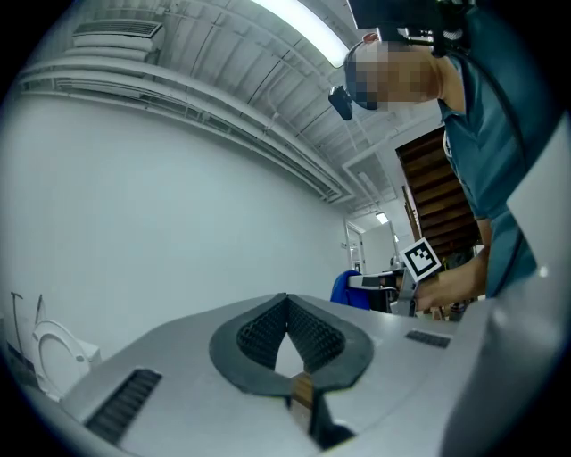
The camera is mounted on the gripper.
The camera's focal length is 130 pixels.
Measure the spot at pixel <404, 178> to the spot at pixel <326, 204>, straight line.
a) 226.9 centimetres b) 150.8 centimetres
b)
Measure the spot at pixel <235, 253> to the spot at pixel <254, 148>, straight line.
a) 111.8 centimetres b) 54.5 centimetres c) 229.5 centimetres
a)
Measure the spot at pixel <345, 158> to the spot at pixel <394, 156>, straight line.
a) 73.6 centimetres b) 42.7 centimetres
a)
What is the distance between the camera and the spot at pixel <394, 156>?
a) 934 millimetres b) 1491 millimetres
b)
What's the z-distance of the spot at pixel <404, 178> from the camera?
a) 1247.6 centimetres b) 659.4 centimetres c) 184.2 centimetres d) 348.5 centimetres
c)
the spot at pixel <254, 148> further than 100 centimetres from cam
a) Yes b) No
a)
